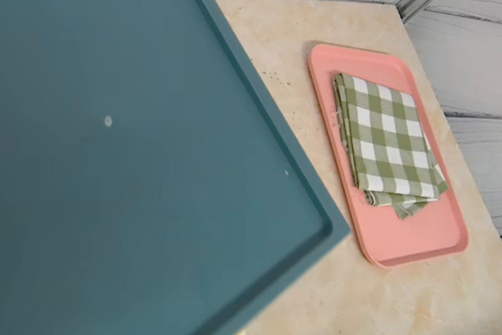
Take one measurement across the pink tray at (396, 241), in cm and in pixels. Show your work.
True size ≈ 29.9 cm
Edges: (360, 50), (419, 260)
Size in the image = √((419 − 360)² + (260 − 50)²) = 218 px
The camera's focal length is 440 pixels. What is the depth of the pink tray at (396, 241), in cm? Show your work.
Distance from the camera = focal length × true size / size in the image = 440 × 29.9 / 218 = 60.3 cm
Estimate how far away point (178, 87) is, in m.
0.215
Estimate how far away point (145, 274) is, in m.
0.176
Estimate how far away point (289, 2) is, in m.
0.635
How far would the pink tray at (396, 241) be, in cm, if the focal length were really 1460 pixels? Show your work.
Distance from the camera = focal length × true size / size in the image = 1460 × 29.9 / 218 = 200.2 cm
